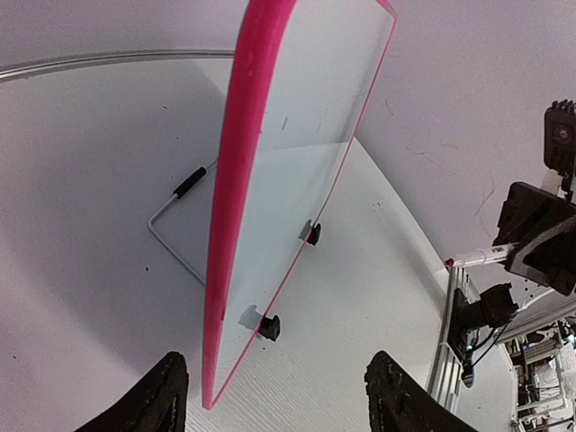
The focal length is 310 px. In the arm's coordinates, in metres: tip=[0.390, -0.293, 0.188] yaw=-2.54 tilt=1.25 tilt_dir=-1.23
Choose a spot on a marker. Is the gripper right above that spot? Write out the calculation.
Marker: at (497, 254)
Going straight down, the gripper lands at: (145, 391)
Error right in the picture ~ 0.127 m
Error up in the picture ~ 0.061 m
Picture right, in the arm's axes = (cos(yaw), sin(yaw)) = (cos(-2.54), sin(-2.54)) = (-0.824, -0.566)
Picture up, in the arm's axes = (-sin(yaw), cos(yaw)) = (0.566, -0.824)
Move = error right * picture right + error up * picture up = 0.127 * (-0.824, -0.566) + 0.061 * (0.566, -0.824) = (-0.070, -0.122) m
Goal = tip + move = (0.390, -0.293) + (-0.070, -0.122) = (0.320, -0.415) m
Distance to move = sqrt((-0.070)**2 + (-0.122)**2) = 0.141 m
Lined up (within 0.02 m)? 0.141 >= 0.02, so no
